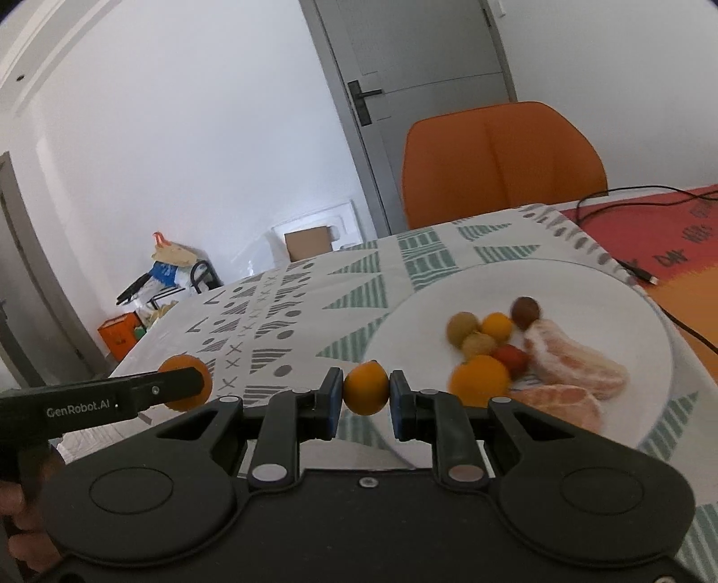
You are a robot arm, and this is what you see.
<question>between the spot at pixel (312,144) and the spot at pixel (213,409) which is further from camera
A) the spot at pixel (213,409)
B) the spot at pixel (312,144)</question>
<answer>B</answer>
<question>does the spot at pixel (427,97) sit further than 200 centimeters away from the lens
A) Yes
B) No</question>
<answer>B</answer>
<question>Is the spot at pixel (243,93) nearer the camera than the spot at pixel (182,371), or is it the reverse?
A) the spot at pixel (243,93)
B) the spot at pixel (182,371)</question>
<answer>B</answer>
